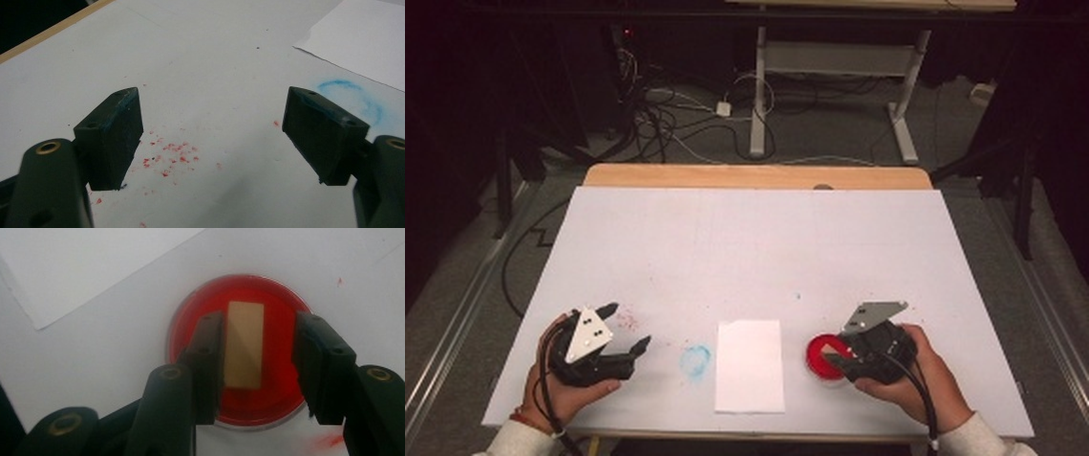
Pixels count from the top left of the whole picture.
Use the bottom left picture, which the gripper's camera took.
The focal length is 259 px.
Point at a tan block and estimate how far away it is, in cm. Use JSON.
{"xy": [245, 343], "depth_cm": 9.2}
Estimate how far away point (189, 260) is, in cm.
15.3
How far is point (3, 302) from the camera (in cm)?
13.9
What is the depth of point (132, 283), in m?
0.147
